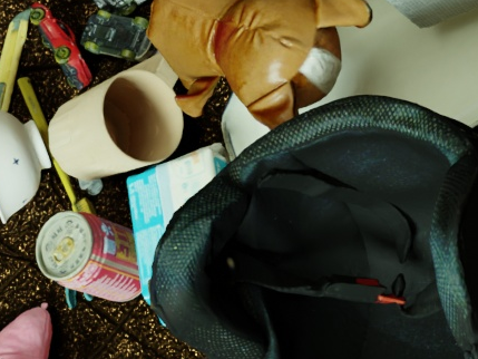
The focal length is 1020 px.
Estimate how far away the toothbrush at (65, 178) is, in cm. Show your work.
Edge pixels: (17, 80), (85, 213)
Physical span across the view ≈ 14.8 cm
Apparent span = √((85 − 17)² + (213 − 80)²) = 149 px
Distance = focal length × physical span ÷ apparent span = 1020 × 14.8 ÷ 149 = 101.3 cm
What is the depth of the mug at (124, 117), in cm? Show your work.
Edge pixels: (52, 158), (176, 98)
Physical span across the view ≈ 12.5 cm
Apparent span = √((176 − 52)² + (158 − 98)²) = 138 px
Distance = focal length × physical span ÷ apparent span = 1020 × 12.5 ÷ 138 = 92.4 cm
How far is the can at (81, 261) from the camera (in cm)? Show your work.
Edge pixels: (35, 256), (136, 256)
Physical span across the view ≈ 8.8 cm
Apparent span = 136 − 35 = 101 px
Distance = focal length × physical span ÷ apparent span = 1020 × 8.8 ÷ 101 = 88.9 cm
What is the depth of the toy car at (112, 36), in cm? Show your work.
Edge pixels: (84, 29), (152, 48)
Physical span across the view ≈ 6.9 cm
Apparent span = √((152 − 84)² + (48 − 29)²) = 71 px
Distance = focal length × physical span ÷ apparent span = 1020 × 6.9 ÷ 71 = 99.1 cm
